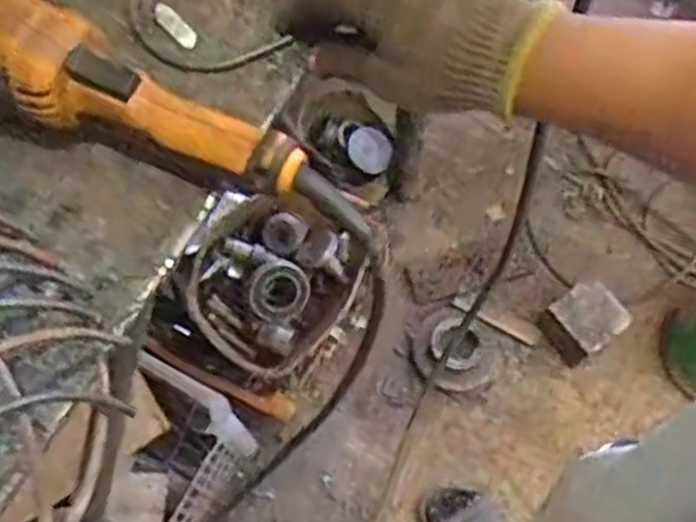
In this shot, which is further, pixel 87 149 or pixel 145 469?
pixel 145 469

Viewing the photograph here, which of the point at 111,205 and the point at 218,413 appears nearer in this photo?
the point at 111,205

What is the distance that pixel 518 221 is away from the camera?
4.640ft

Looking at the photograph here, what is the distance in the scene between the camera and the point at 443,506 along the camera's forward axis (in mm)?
1222

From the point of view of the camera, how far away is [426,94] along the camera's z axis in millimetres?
442

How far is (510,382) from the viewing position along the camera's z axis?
4.308 ft

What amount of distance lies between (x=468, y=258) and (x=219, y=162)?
3.143 feet

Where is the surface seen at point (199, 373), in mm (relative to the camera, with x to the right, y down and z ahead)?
(-215, 164, 1191)

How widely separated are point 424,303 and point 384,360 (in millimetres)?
121

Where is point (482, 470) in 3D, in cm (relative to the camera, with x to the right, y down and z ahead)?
(21.4, 33.3, 127.5)

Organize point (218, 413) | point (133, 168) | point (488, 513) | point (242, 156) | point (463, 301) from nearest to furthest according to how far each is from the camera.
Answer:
point (242, 156) < point (133, 168) < point (218, 413) < point (488, 513) < point (463, 301)

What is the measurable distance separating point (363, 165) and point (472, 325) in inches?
12.83

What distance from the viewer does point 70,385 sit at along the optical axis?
40.9 centimetres

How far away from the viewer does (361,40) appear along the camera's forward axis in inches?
17.83

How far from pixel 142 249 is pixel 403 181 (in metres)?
1.001

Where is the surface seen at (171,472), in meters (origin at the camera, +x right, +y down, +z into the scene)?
(-0.237, 0.284, 1.101)

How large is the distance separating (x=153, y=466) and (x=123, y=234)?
0.720 meters

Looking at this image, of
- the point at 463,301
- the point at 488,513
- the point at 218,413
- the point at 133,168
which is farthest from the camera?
the point at 463,301

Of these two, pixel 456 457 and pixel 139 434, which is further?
pixel 456 457

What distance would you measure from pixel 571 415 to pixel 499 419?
0.392 ft

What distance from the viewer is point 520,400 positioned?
4.284 ft

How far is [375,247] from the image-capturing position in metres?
1.334

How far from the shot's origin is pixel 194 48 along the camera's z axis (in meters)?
0.491
